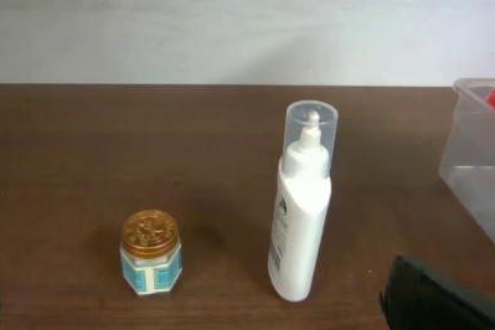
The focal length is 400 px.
From the wrist camera, does the gold lid show up left or right of the gripper?
left
Forward distance along the gripper's axis, fingertips to the gold lid in millimeters?
146 mm
